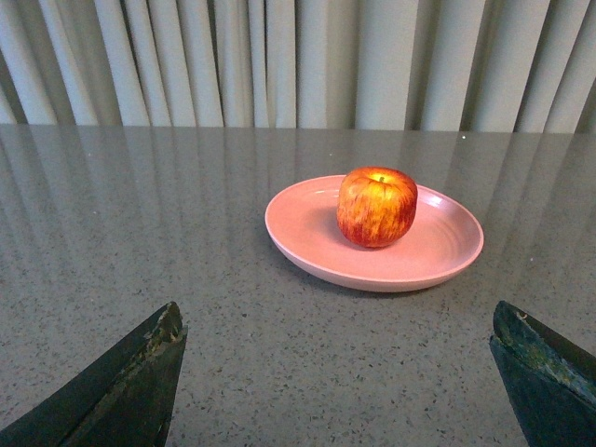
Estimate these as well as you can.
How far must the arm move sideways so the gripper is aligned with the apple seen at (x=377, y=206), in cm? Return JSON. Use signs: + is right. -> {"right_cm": 5.5}
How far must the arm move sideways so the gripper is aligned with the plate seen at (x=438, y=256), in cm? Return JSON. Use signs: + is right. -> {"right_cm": 11.4}
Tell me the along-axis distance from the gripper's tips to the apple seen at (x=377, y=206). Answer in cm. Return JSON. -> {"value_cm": 18.9}
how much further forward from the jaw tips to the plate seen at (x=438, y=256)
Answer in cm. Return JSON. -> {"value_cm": 19.1}
